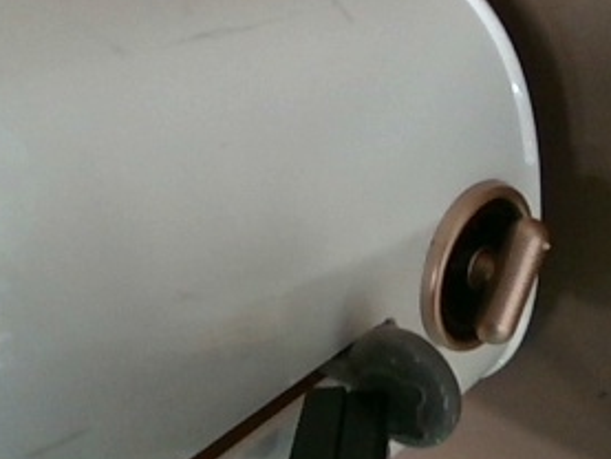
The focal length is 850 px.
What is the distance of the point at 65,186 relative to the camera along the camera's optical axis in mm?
136

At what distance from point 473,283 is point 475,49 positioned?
0.053 metres

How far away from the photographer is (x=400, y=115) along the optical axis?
0.565 feet

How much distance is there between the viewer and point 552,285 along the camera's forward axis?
0.777ft

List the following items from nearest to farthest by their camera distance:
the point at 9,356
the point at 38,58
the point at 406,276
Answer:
the point at 9,356 < the point at 38,58 < the point at 406,276

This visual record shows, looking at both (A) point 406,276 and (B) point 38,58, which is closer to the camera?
(B) point 38,58

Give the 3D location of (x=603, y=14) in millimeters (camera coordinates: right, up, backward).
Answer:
(70, 50, -189)

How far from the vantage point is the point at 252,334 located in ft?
0.494

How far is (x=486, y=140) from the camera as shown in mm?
187

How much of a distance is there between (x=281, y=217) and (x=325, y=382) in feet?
0.109

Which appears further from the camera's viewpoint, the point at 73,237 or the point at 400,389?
the point at 400,389

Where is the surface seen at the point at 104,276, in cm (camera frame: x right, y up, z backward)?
(-3.0, -0.7, -13.5)

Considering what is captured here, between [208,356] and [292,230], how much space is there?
1.03 inches

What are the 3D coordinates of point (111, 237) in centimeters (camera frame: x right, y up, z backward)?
(-3.0, -0.1, -13.6)

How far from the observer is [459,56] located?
184 mm

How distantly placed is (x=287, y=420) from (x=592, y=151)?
0.104 metres

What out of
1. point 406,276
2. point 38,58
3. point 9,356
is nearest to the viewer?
point 9,356

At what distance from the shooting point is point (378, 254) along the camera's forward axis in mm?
170

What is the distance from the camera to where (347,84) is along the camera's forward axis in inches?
6.60

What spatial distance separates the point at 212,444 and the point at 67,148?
0.055 metres

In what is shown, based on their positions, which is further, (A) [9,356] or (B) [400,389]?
(B) [400,389]

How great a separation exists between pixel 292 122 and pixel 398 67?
0.030 metres

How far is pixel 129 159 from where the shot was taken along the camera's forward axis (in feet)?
0.467
